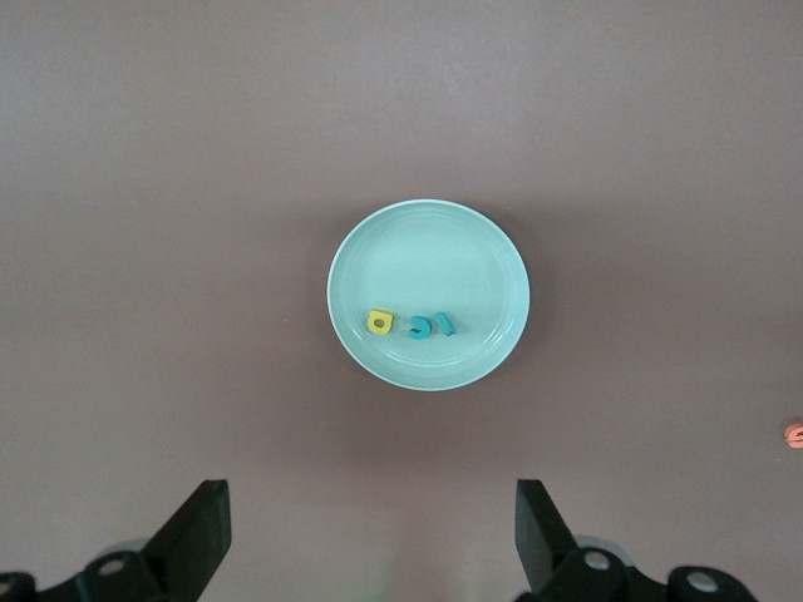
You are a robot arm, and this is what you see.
Side of the round pale mint-green plate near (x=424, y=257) with respect to the end effector: left or right? Answer in a sentence.
Answer: In this image, the round pale mint-green plate sits on the gripper's right.
Is the gripper going to be short of the round pale mint-green plate even after moving 20cm in the direction it points?
Answer: Yes.
Homework: in the wrist camera image, how far above or below the gripper axis is the round pale mint-green plate? Round it. Answer in a sentence.
Answer: In the gripper frame, the vertical correction needed to align with the round pale mint-green plate is 8cm up.
